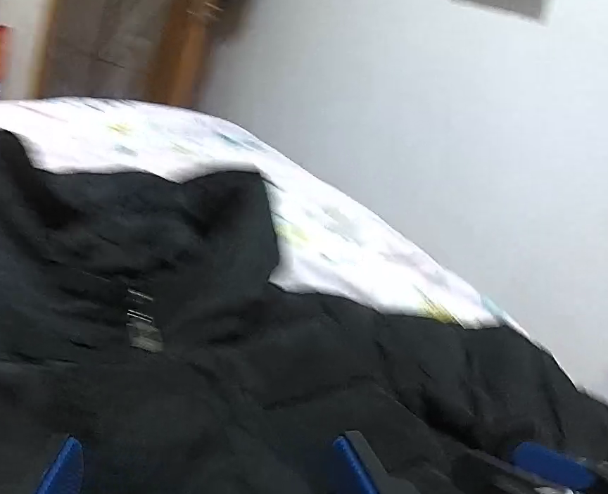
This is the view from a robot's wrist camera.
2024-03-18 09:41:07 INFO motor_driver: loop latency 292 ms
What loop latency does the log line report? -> 292 ms
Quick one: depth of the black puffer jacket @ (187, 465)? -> ~7.5 inches
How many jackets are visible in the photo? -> There is one jacket visible.
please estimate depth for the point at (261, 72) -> ~81.6 inches
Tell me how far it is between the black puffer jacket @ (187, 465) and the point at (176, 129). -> ~34.5 inches
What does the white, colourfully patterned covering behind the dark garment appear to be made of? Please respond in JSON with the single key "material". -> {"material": "fabric"}
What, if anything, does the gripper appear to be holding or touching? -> Possibly the black jacket; contact is unclear
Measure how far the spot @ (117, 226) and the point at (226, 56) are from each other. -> ~87.9 inches
